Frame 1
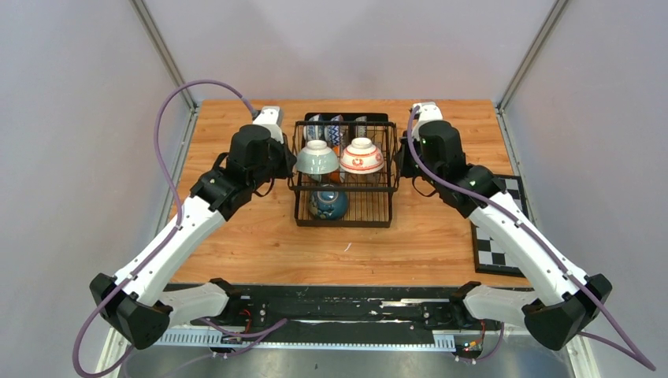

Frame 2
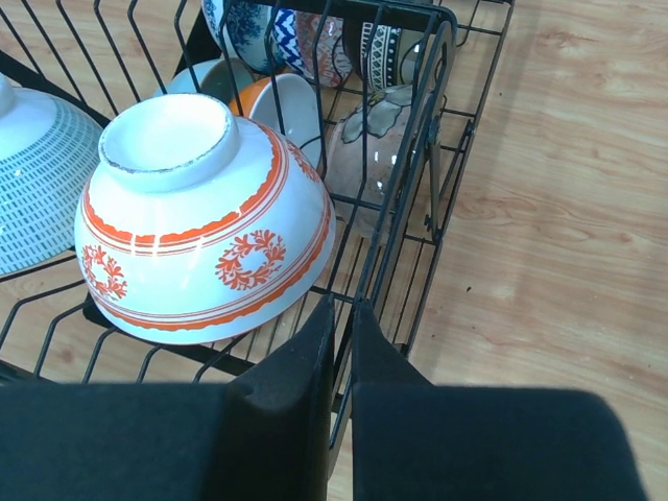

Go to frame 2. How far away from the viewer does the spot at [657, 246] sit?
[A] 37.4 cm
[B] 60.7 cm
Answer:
[A]
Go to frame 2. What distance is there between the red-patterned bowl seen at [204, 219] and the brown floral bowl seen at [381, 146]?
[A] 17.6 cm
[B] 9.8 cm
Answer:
[A]
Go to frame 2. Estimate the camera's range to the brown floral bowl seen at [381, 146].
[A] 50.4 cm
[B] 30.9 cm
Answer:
[B]
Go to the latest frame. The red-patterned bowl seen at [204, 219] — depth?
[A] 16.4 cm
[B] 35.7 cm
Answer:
[A]
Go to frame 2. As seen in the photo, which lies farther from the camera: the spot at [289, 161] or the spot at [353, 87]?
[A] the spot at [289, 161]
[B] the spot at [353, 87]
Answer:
[B]
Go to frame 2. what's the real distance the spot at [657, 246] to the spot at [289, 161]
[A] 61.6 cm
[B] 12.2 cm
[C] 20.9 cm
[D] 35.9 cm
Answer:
[D]
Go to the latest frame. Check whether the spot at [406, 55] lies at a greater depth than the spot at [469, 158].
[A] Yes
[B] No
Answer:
[B]
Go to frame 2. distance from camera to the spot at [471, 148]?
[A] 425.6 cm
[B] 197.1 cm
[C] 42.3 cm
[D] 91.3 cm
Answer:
[C]
